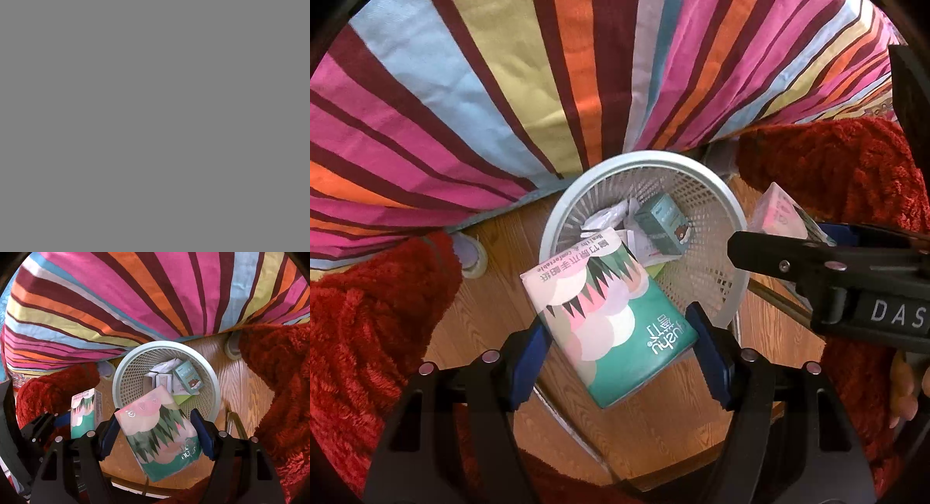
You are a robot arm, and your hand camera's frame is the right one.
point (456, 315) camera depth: 17.1 inches
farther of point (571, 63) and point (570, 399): point (570, 399)
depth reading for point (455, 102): 3.3 inches
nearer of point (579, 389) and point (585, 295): point (585, 295)
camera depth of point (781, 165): 10.1 inches
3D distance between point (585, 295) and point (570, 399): 21.3 inches
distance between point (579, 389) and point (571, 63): 23.4 inches
